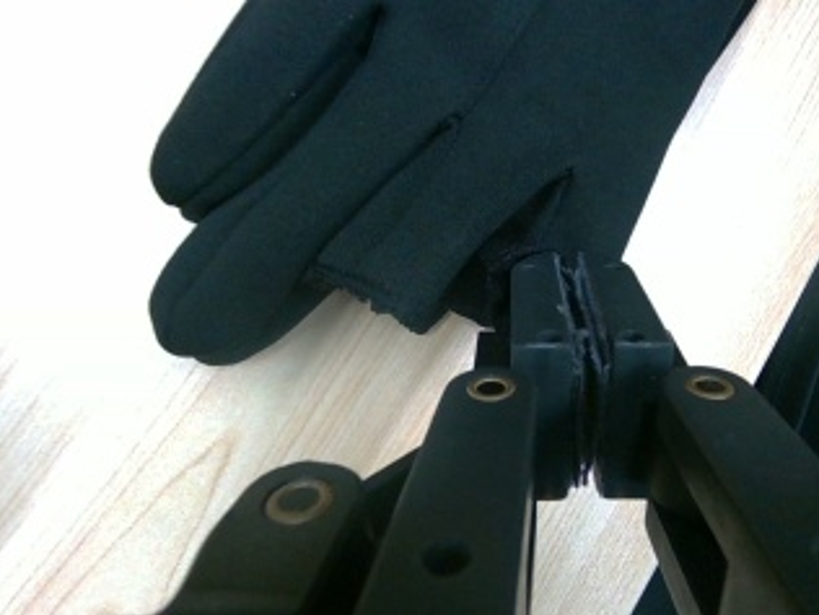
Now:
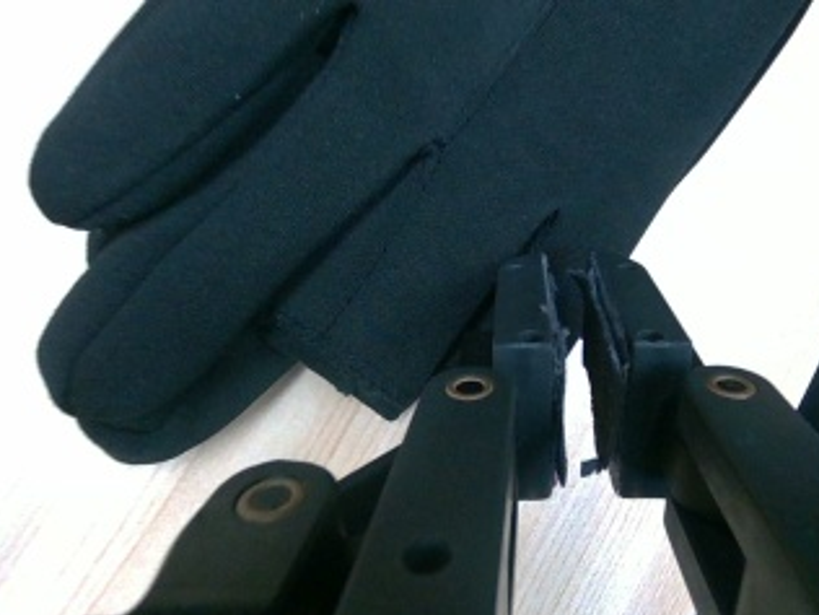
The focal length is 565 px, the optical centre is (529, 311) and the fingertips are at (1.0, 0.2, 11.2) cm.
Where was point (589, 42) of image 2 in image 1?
[586, 18]
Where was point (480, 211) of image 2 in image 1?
[494, 170]
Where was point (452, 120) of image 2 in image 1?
[468, 95]
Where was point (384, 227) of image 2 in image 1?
[411, 186]
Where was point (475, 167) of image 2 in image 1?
[490, 133]
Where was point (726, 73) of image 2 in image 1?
[700, 45]
